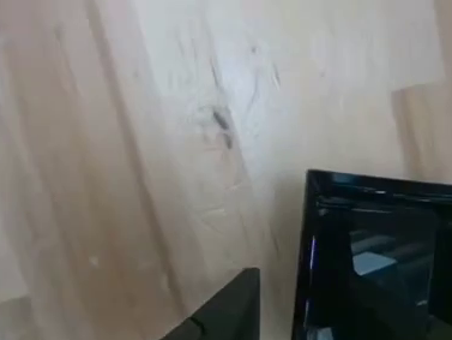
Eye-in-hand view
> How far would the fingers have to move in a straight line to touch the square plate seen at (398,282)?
The square plate seen at (398,282) is 2.7 centimeters away.
